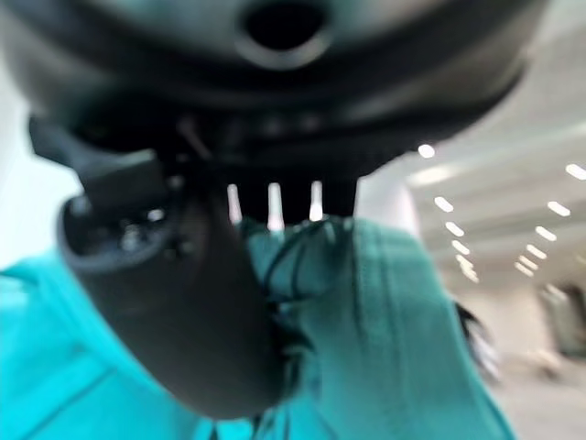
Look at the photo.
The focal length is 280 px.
Which is nearest the camera out of the point at (x=80, y=346) and the point at (x=427, y=145)? Format: JSON
Answer:
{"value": "point at (x=427, y=145)"}
How much distance separates the camera from the point at (x=368, y=343), in metres? Format: JSON
Answer:
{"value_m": 0.071}
So how far is the point at (x=350, y=199) from the point at (x=343, y=291), in metres? Format: JSON
Answer:
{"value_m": 0.043}
Is it the point at (x=343, y=291) or the point at (x=350, y=199) that's farther from the camera? Format: JSON
Answer:
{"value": "point at (x=350, y=199)"}
What is the direct line distance between the point at (x=427, y=145) and the point at (x=80, y=346), in metres? Format: JSON
Answer:
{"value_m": 0.125}
Depth of the point at (x=352, y=423) from the viewer, in metres? Format: JSON
Answer:
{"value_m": 0.072}
